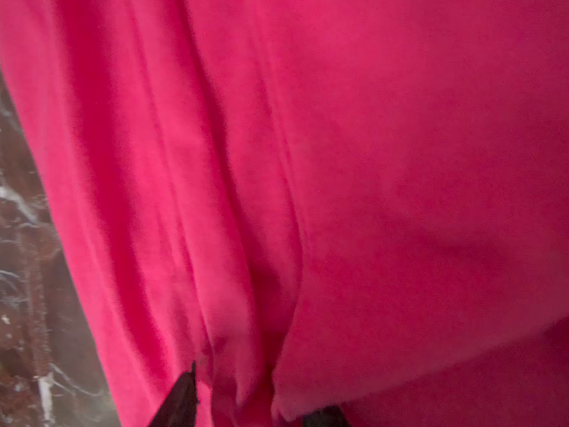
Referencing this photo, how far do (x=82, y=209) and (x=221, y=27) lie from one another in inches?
3.05

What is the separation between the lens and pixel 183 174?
87 millimetres

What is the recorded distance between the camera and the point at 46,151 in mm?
108

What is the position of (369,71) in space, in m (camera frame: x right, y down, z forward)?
(0.020, -0.032, 0.074)

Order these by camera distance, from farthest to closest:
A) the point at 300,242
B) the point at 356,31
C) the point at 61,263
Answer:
the point at 61,263 > the point at 300,242 > the point at 356,31

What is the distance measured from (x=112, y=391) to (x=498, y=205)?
0.160 meters

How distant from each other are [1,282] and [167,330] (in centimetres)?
13.7

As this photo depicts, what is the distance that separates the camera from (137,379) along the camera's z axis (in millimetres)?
112

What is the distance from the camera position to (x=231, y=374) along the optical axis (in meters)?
0.096

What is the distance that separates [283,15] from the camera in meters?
0.072

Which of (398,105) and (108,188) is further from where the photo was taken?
(108,188)

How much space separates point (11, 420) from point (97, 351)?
0.504 ft

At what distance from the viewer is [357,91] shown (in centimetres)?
7.6

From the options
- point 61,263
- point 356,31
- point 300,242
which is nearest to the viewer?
point 356,31

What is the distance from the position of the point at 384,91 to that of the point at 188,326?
0.305 feet

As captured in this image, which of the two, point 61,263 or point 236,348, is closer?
point 236,348

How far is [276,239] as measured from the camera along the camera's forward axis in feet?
0.305

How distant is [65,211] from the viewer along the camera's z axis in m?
0.110

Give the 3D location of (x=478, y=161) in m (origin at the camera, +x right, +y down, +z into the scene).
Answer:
(0.044, -0.011, 0.074)

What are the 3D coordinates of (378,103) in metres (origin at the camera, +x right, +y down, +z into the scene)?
(0.022, -0.025, 0.076)

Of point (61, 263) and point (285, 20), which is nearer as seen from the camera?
point (285, 20)

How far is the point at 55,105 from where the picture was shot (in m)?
0.094

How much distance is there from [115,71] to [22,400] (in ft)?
0.754
